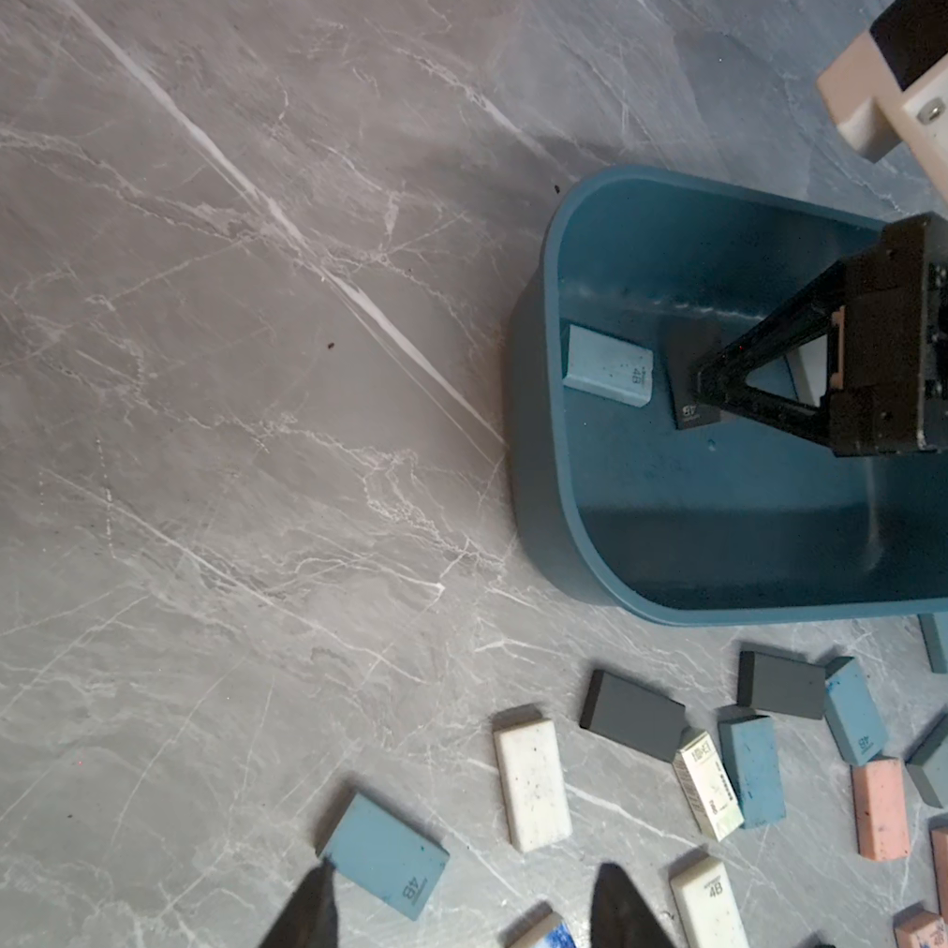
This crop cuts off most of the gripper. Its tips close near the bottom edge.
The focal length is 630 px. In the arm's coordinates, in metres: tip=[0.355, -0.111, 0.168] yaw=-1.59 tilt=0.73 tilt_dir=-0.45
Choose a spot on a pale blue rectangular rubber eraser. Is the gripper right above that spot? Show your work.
Pale blue rectangular rubber eraser: pixel (604, 363)
Where the gripper would land: (330, 761)
Offset right in the picture: about 0.115 m
Offset up in the picture: about 0.159 m
Picture right, in the arm's axes = (cos(yaw), sin(yaw)) = (cos(-1.59), sin(-1.59)) = (-0.019, -1.000)
Picture up, in the arm's axes = (-sin(yaw), cos(yaw)) = (1.000, -0.019)
Move = offset right * picture right + offset up * picture up = 0.115 * (-0.019, -1.000) + 0.159 * (1.000, -0.019) = (0.157, -0.118) m
Target = tip + move = (0.355, -0.111) + (0.157, -0.118) = (0.512, -0.229) m
Distance to move = sqrt(0.157^2 + (-0.118)^2) = 0.196 m
Lined up (within 0.02 m)? 0.196 >= 0.02, so no
